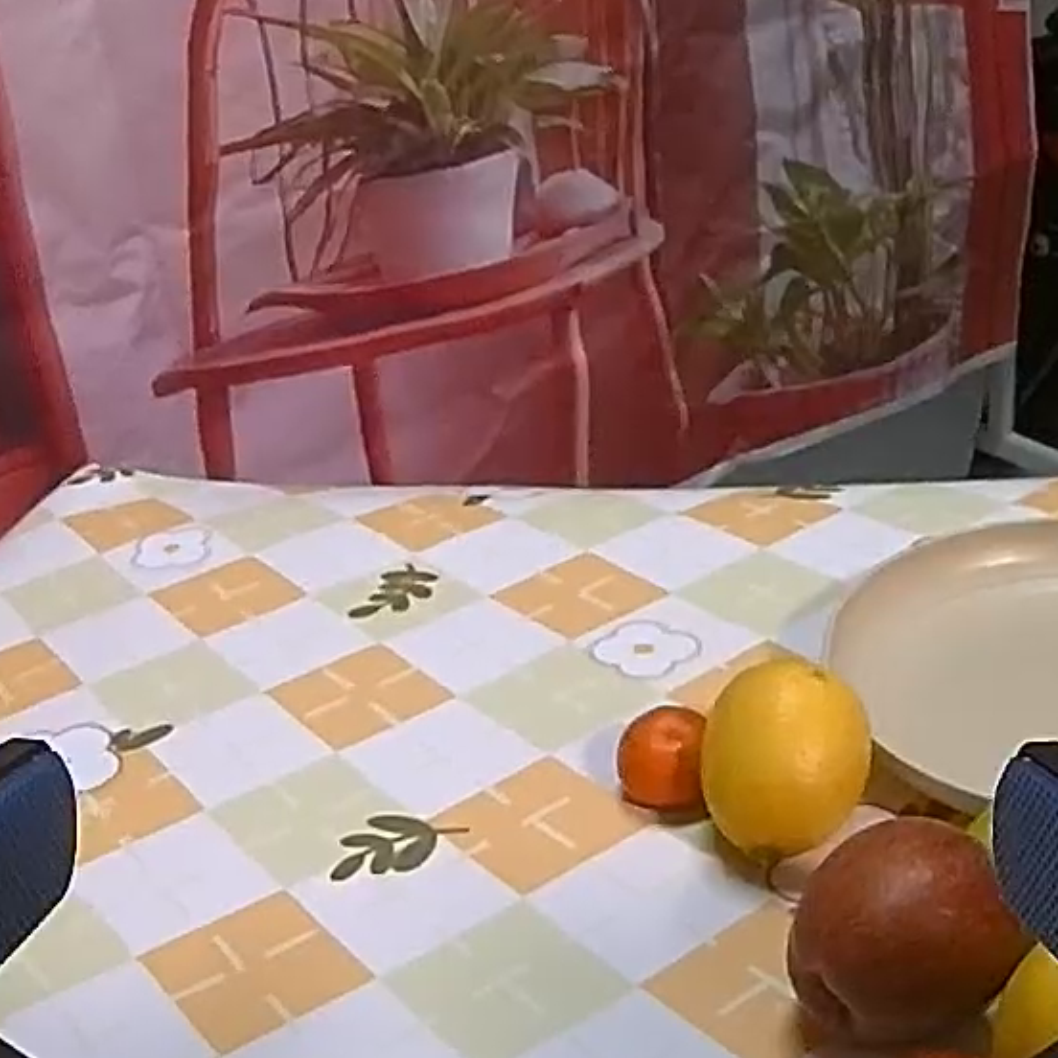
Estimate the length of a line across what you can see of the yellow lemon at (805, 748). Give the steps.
Real span ≈ 5.5 cm
Edge pixels: (704, 783), (868, 728)
Apparent span = √((868 − 704)² + (783 − 728)²) = 173 px
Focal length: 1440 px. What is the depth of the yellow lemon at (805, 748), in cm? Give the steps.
Distance = focal length × real span ÷ apparent span = 1440 × 5.5 ÷ 173 = 45.8 cm
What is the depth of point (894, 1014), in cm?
33.7
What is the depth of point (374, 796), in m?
0.497
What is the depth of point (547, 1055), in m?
0.380
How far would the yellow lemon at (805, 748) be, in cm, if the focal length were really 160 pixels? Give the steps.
Distance = focal length × real span ÷ apparent span = 160 × 5.5 ÷ 173 = 5.1 cm
